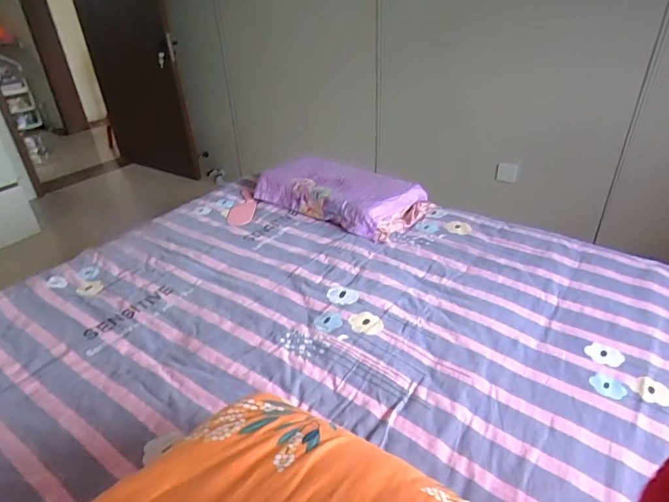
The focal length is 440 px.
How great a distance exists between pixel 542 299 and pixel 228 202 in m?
1.14

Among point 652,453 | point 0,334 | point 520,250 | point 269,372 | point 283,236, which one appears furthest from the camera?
point 283,236

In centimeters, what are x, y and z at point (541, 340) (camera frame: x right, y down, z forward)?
(48.7, 21.1, 102.9)

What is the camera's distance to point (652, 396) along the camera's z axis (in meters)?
0.87

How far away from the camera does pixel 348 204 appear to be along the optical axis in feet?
4.75

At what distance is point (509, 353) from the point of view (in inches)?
39.61

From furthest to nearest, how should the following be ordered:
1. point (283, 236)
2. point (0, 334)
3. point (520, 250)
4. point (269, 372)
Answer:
point (283, 236) > point (520, 250) > point (0, 334) > point (269, 372)

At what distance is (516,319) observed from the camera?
108.8 cm

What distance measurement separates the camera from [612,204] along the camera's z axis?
1.90 meters

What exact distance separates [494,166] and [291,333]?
127.5 centimetres

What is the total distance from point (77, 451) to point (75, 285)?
583mm

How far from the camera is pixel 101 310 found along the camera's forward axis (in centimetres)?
118.5

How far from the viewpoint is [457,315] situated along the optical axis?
1.11 meters

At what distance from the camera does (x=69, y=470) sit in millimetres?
812

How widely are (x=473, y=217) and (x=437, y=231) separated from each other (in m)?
0.14

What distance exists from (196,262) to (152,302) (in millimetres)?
197

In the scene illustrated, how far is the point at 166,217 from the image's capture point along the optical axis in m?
1.54

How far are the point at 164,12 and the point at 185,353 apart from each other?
1.87 meters

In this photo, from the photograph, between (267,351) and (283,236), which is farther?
(283,236)

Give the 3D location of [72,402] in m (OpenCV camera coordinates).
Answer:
(-0.563, 0.326, 0.939)

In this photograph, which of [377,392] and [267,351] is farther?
[267,351]

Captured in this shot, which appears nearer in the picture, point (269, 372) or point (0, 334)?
point (269, 372)

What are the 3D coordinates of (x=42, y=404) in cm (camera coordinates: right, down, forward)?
(-62.7, 33.0, 93.8)
